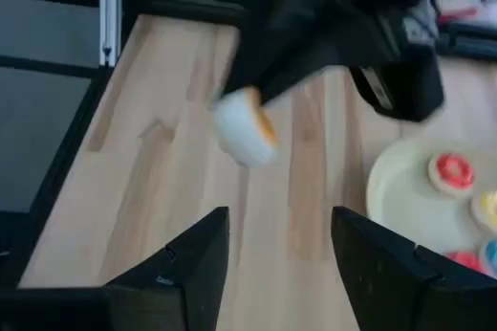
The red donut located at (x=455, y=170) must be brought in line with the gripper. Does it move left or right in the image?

left

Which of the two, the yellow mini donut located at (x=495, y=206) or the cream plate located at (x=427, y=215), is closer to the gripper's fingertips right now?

cream plate

